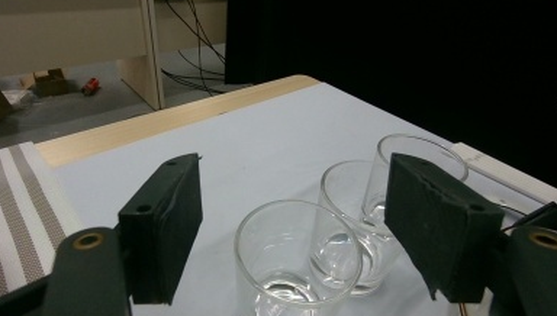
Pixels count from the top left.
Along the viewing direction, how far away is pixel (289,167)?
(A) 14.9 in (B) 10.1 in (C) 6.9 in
(A)

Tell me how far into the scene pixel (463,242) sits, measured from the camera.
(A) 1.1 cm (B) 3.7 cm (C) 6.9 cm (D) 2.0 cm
(C)

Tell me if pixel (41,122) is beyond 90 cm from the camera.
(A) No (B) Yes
(B)

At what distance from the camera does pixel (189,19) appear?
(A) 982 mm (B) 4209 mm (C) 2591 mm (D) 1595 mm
(D)

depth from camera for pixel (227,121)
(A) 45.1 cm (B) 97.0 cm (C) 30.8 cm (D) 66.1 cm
(A)

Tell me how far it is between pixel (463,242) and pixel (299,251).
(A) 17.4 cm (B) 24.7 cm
(A)

